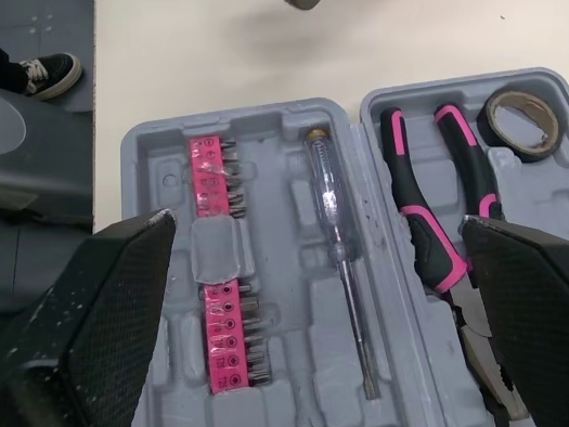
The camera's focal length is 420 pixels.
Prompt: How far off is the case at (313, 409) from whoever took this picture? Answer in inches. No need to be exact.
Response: Approximately 7 inches

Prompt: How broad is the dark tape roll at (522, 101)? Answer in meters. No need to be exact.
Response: Approximately 0.04 meters

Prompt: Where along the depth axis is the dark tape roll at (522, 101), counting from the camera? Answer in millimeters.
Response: Approximately 238 millimeters

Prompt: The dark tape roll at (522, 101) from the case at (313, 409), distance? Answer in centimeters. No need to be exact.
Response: Approximately 20 centimeters

